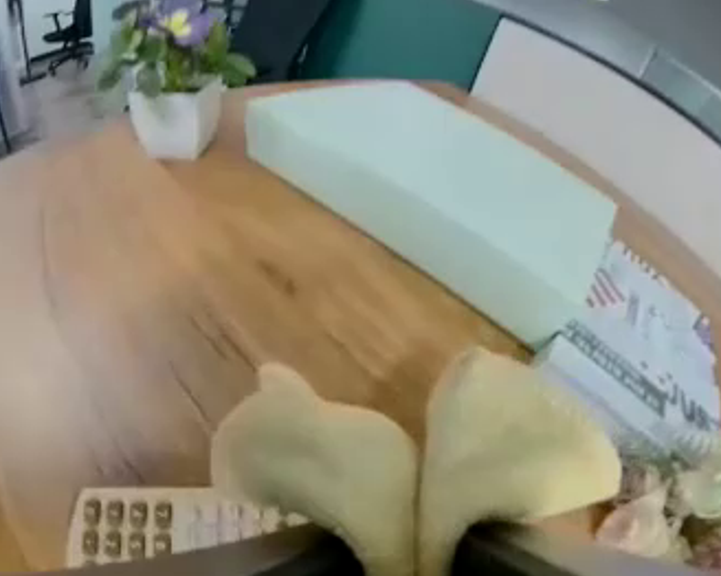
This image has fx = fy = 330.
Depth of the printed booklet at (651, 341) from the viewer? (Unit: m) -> Roughly 0.209 m.
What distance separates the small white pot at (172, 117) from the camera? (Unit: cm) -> Roughly 28.1 cm.
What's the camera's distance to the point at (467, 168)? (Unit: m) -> I'd estimate 0.276 m.
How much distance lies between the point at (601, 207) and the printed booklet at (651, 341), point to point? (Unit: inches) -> approx 6.4 in
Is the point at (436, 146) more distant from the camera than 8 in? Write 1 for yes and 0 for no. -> 1
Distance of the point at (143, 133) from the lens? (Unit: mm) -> Looks like 290 mm.
